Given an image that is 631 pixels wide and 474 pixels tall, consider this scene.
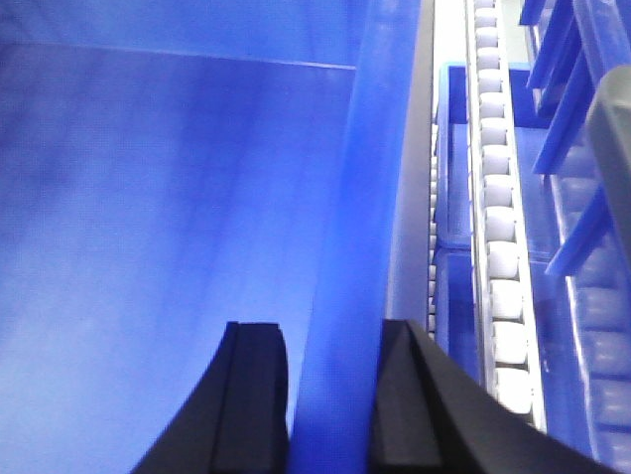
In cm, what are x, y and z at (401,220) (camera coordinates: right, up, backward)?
(5.4, 1.1, -30.8)

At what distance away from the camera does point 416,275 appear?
325 mm

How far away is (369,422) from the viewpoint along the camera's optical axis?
0.288ft

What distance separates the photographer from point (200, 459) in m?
0.074

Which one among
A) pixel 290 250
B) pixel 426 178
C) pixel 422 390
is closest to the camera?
pixel 422 390

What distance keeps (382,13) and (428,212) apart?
241mm

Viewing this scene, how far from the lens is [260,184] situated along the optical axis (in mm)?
305

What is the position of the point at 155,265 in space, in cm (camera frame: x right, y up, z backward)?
(-9.3, -1.7, -28.5)

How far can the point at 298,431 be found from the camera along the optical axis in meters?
0.091

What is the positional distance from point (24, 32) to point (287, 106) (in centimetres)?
20.5

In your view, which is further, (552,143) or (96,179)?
(552,143)

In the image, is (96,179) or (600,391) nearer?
(96,179)

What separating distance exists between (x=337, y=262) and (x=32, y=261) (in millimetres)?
246

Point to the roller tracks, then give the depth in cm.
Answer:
[499,256], 42.2 cm

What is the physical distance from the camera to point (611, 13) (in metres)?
0.306

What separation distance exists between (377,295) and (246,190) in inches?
8.09

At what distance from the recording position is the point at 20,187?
1.039 feet

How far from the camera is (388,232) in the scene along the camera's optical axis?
0.126 meters
